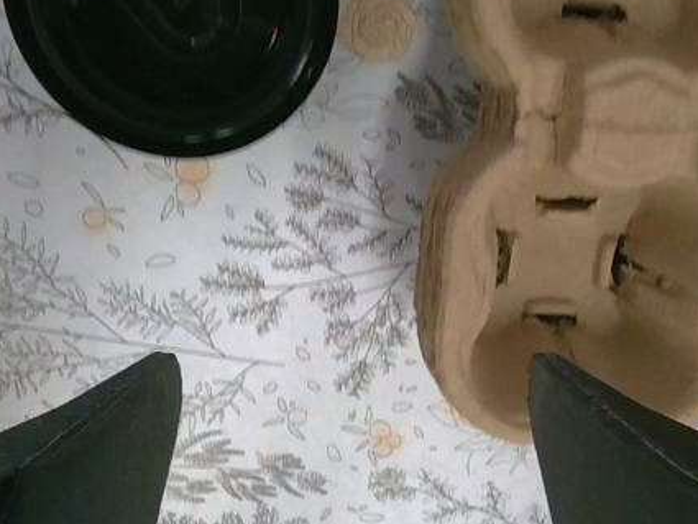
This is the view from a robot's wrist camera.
The moulded cardboard carrier near x=613, y=148 is less than 20 in from camera, true? Answer yes or no.
Yes

Distance of pixel x=74, y=324 relative to the moulded cardboard carrier near x=613, y=148? A rough figure will do.
The distance is about 8 in.

Check: pixel x=74, y=324 nearer than 24 in to camera? Answer yes or no.
Yes

Distance of pixel x=611, y=523 from the lens? A rough figure will do.
The camera is 4 in from pixel x=611, y=523.

